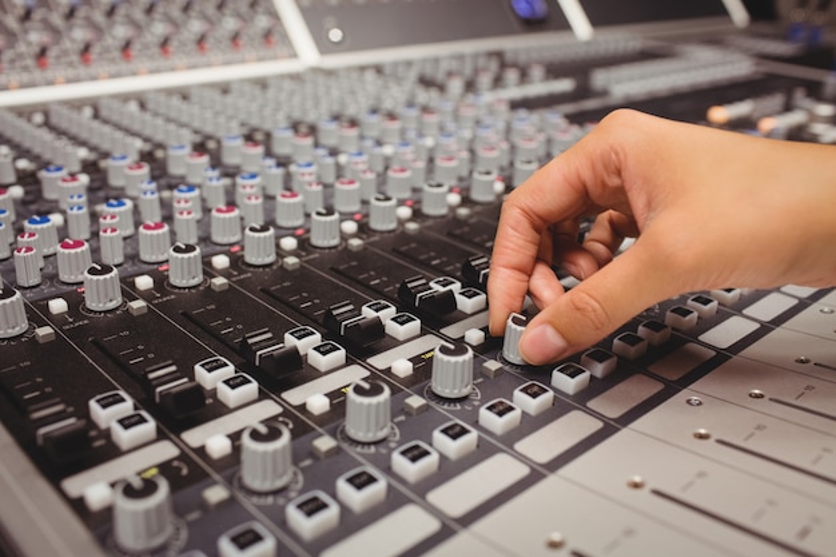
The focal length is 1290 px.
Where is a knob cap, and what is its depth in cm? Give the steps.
Position in the image: (266, 457)
Opposite edges: (263, 492), (267, 424)
Span in pixels = sqrt((267 - 263)^2 + (492 - 424)^2) = 68 px
Actual span: about 1.7 cm
Distance from the camera = focal length * actual span / span in pixels = 1290 * 1.7 / 68 = 32.2 cm
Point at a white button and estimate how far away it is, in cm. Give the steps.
Position in the image: (311, 514)
Opposite edges: (286, 520), (338, 509)
Span in pixels = sqrt((338 - 286)^2 + (520 - 509)^2) = 53 px
Actual span: about 1.3 cm
Distance from the camera = focal length * actual span / span in pixels = 1290 * 1.3 / 53 = 31.6 cm
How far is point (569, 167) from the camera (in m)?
0.433
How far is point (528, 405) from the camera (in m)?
0.364
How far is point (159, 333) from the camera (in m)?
0.396
